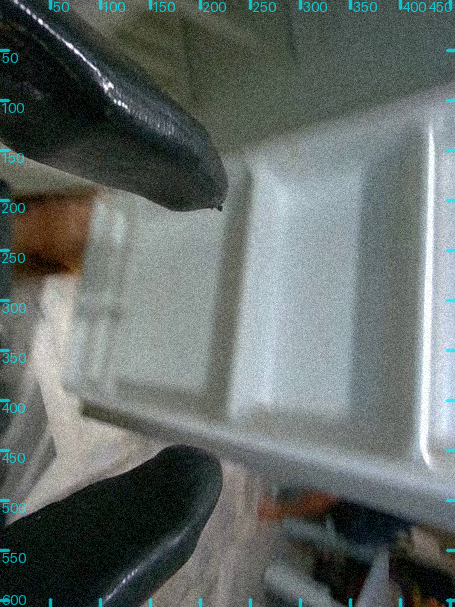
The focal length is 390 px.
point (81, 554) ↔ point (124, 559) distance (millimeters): 8
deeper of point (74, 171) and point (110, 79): point (74, 171)
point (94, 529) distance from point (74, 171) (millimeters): 70
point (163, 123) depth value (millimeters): 66
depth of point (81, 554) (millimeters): 65
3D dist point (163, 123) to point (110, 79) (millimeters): 11
